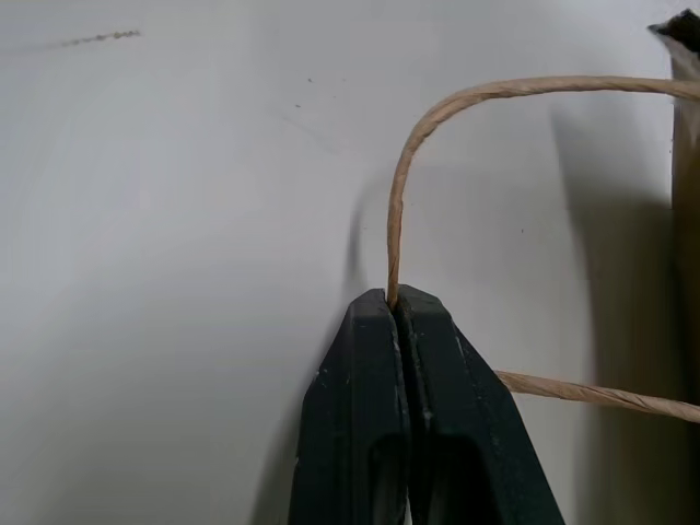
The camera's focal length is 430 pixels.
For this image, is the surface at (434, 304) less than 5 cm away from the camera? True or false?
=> false
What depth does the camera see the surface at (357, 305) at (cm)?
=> 8.3
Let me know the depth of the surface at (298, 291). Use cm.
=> 9.7
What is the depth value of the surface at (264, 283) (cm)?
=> 9.5
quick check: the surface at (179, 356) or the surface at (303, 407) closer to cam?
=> surface at (303, 407)
